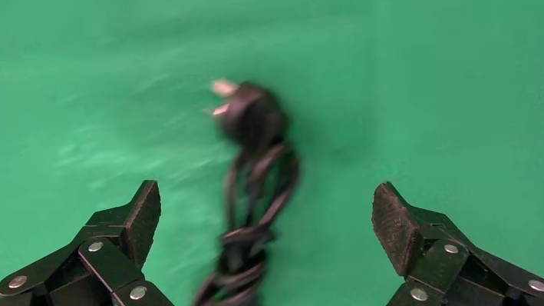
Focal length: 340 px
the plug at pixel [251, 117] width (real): 41 millimeters
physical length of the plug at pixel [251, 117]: 58 millimeters
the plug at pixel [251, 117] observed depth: 226 millimeters
